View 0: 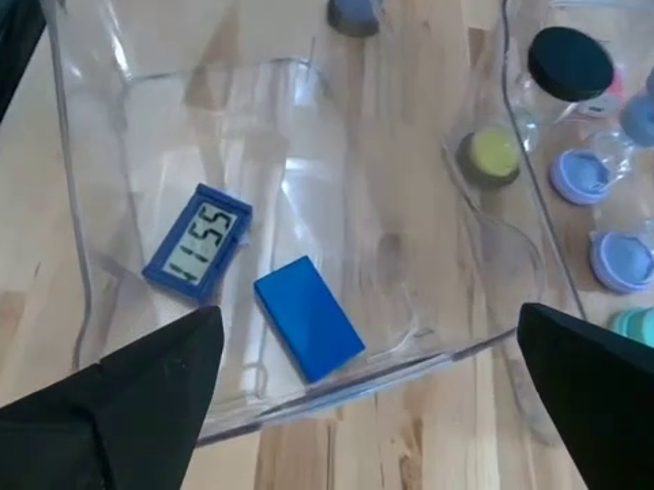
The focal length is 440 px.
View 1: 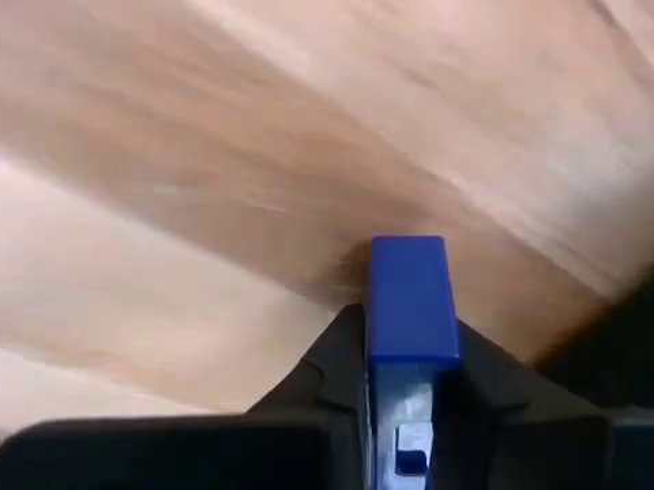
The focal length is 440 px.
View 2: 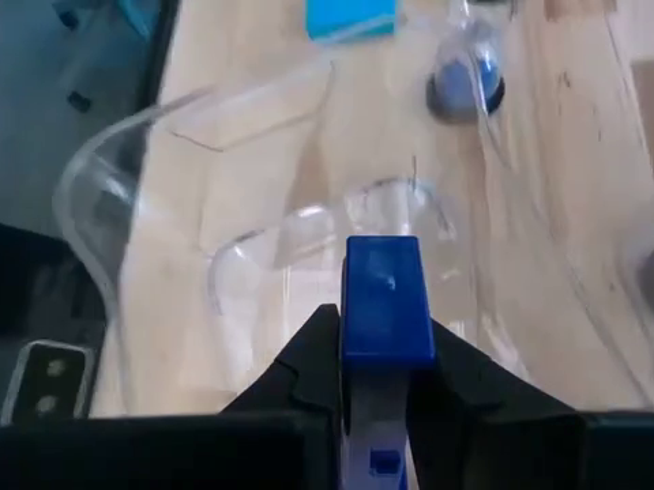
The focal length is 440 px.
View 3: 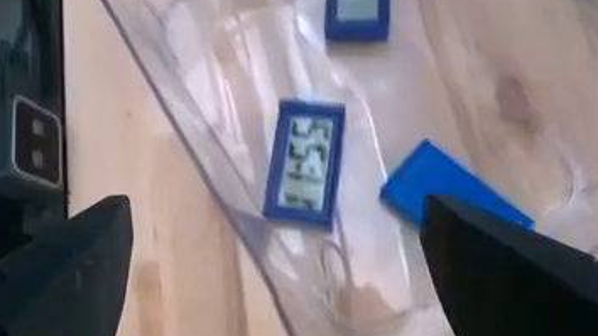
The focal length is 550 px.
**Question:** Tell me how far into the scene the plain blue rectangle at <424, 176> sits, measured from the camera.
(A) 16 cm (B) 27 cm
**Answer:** (B)

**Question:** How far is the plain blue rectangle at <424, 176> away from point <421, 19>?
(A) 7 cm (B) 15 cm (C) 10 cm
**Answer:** (C)

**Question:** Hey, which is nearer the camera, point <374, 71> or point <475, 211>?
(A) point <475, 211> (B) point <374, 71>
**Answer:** (A)

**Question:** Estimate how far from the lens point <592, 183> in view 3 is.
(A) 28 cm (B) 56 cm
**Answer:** (A)

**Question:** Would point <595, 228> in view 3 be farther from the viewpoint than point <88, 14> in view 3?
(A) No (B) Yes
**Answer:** (A)

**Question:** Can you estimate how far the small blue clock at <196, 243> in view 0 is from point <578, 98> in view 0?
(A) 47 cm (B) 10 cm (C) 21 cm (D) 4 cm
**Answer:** (C)

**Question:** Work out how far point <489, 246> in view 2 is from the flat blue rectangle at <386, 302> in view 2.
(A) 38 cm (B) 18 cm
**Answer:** (B)

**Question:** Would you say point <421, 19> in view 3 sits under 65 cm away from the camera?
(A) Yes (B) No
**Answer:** (A)

